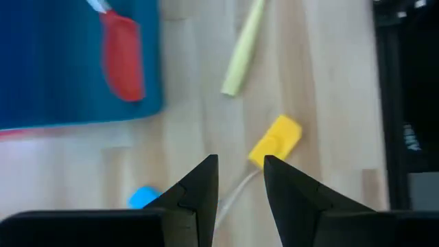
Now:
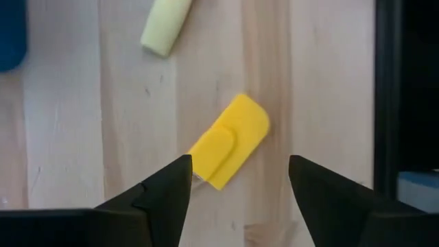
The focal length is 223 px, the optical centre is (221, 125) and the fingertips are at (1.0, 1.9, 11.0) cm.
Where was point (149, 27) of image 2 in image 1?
[226, 83]
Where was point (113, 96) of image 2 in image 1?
[208, 123]
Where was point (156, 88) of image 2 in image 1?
[231, 116]
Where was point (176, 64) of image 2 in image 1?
[243, 101]
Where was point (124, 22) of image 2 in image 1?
[211, 81]
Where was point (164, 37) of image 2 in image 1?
[234, 86]
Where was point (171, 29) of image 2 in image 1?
[238, 81]
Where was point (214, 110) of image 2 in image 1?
[266, 126]
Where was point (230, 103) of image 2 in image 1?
[275, 121]
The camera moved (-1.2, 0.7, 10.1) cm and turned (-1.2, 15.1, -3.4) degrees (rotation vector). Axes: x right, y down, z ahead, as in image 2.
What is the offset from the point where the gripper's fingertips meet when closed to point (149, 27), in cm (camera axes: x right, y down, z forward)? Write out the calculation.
Match in image 1: (226, 83)
Lens distortion: small
Without the rotation = (226, 83) rotated by (1.2, -15.1, 3.4) degrees = (169, 75)
Shift in y = 75 - 27 = 48 px
Pixels from centre = 75 - 125 = -50 px
Depth = (focal length × move down - pixels from centre × move ahead) / shift = (223 × 0.7 - (-50) × 10.1) / 48 = (156.1 - (-505)) / 48 = 661.1 / 48 = 13.8 cm
Right of the camera = (x - centre x) × depth / focal length = (149 - 221) × 13.8 / 223 = -4.5 cm
Down from the camera = (y - centre y) × depth / focal length = (27 - 125) × 13.8 / 223 = -6.1 cm
From the fingertips = (right, down, depth) - fingertips = (-4.5, -6.1, 13.8) - (1.0, 1.9, 11.0) = (-5.5, -8.0, 2.8) cm
Would closing now pinch that exact spot? no
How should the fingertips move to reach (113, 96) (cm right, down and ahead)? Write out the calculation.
Match in image 1: (208, 123)
Lens distortion: small
Without the rotation = (208, 123) rotated by (1.2, -15.1, 3.4) degrees = (147, 115)
Shift in x = 147 - 113 = 34 px
Pixels from centre = 147 - 221 = -74 px
Depth = (focal length × move right - pixels from centre × move ahead) / shift = (223 × (-1.2) - (-74) × 10.1) / 34 = (-267.6 - (-747.4)) / 34 = 479.8 / 34 = 14.1 cm
Right of the camera = (x - centre x) × depth / focal length = (113 - 221) × 14.1 / 223 = -6.8 cm
Down from the camera = (y - centre y) × depth / focal length = (96 - 125) × 14.1 / 223 = -1.8 cm
From the fingertips = (right, down, depth) - fingertips = (-6.8, -1.8, 14.1) - (1.0, 1.9, 11.0) = (-7.8, -3.7, 3.1) cm
Would closing now pinch that exact spot? no
